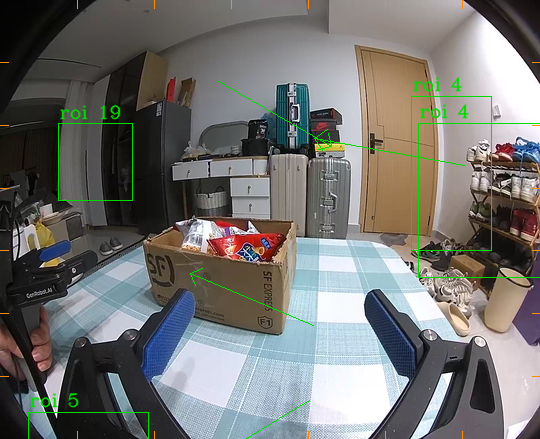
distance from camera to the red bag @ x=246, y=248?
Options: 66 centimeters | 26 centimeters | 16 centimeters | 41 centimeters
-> 26 centimeters
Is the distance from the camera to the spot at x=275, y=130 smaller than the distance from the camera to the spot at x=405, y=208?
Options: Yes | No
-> Yes
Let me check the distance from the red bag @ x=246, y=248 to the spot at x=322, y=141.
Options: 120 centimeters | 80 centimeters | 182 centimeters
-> 182 centimeters
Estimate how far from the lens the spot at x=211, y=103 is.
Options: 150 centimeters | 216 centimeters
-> 216 centimeters
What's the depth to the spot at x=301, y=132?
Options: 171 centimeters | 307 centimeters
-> 171 centimeters
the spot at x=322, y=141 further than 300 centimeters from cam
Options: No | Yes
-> No
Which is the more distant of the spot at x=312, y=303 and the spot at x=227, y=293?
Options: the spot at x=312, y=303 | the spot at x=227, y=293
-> the spot at x=312, y=303
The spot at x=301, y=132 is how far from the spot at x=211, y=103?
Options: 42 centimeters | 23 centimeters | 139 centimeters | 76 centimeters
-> 139 centimeters
